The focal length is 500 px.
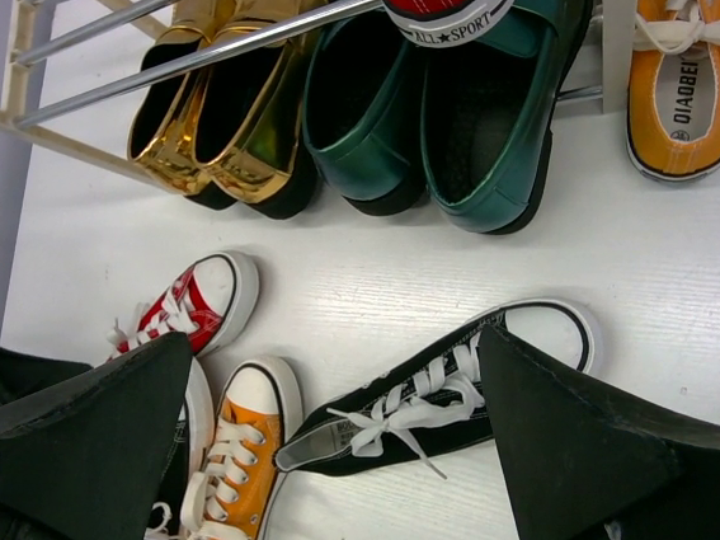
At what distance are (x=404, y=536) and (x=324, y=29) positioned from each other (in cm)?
41.1

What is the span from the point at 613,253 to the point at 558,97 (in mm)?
124

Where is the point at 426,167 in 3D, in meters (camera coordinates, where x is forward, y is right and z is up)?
(0.333, 0.043, 0.068)

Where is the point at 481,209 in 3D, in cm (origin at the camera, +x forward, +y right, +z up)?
(33.0, 8.0, 4.0)

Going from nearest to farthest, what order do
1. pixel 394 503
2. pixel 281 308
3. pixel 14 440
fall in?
pixel 14 440 → pixel 394 503 → pixel 281 308

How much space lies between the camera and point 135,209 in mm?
605

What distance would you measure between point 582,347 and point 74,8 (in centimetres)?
82.0

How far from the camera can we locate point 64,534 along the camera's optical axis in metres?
0.08

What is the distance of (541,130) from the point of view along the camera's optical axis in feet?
1.12

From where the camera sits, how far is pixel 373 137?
33.6 centimetres

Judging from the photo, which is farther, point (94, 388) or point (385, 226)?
point (385, 226)

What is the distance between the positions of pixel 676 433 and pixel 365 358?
15.01 inches

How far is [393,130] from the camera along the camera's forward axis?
0.34 meters

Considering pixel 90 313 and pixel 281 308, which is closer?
pixel 281 308

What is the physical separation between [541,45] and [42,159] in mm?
688

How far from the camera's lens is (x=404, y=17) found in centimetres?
22.3

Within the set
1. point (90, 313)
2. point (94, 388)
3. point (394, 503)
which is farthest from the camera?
point (90, 313)

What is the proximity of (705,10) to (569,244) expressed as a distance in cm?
16.6

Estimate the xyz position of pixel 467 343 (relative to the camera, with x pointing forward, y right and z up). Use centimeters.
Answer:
(35.5, 7.6, -5.2)

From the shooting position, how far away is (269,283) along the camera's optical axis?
1.646ft

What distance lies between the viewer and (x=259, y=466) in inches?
16.64

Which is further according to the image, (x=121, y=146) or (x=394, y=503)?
(x=121, y=146)

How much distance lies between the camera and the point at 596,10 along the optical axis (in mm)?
373
